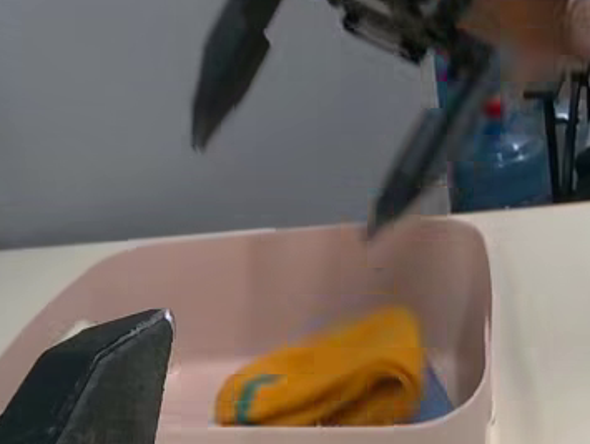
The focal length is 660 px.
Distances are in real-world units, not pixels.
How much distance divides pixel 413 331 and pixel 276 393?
0.248ft

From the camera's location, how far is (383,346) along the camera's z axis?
0.32 meters

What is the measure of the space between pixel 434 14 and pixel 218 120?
95mm

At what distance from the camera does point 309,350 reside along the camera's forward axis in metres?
0.34

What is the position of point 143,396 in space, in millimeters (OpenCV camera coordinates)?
(-20, 23, 87)

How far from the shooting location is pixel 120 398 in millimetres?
78

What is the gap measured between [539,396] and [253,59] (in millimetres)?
229

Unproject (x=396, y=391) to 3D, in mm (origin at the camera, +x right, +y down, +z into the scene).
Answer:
(49, 82, 314)

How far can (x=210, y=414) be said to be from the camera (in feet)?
1.31

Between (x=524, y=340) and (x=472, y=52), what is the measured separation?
0.664 ft

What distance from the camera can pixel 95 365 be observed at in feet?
0.24

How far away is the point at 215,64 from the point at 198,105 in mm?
18

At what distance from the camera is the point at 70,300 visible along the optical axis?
0.39 metres

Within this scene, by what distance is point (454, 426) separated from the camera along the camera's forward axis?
0.22 m

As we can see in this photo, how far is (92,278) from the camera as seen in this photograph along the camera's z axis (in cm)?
40.4

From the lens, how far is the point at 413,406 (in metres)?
0.31

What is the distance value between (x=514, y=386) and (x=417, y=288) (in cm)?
7.6

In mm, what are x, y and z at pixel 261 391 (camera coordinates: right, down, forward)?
(-16, 83, 321)
